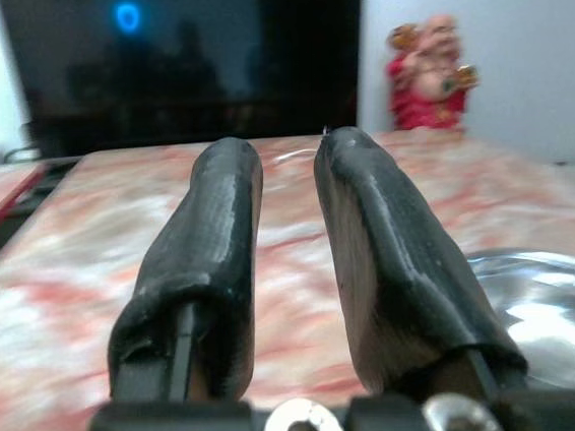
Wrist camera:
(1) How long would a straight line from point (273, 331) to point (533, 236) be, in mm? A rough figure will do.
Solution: 344 mm
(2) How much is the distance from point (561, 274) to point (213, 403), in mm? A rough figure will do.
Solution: 304 mm
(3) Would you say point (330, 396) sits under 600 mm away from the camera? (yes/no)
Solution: yes
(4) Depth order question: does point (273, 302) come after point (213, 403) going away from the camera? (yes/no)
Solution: yes
